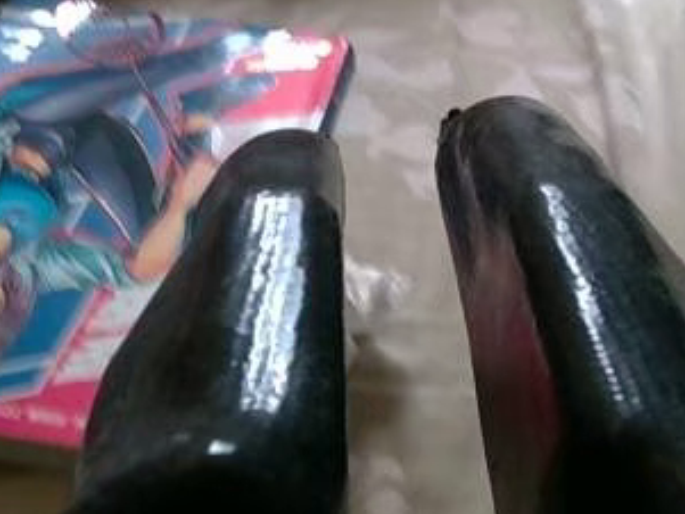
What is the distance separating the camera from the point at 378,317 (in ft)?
0.931

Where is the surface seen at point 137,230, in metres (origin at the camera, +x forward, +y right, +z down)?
(0.312, -0.069, -0.009)

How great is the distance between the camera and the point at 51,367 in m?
0.274

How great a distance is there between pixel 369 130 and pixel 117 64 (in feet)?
0.359

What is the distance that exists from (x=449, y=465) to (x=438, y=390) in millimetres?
24

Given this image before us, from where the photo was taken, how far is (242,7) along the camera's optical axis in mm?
427

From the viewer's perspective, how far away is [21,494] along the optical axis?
0.870 ft

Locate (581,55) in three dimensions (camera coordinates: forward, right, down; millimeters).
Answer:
(394, 105, -88)

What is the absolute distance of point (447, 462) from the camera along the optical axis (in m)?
0.264

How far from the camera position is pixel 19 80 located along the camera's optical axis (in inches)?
14.38

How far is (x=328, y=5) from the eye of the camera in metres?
0.426

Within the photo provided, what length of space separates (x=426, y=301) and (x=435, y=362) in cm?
2.5

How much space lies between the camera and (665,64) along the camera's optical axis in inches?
15.12

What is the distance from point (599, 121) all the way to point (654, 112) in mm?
23

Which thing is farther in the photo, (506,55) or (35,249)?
(506,55)

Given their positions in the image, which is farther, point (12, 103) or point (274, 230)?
point (12, 103)

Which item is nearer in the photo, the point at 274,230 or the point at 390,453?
the point at 274,230
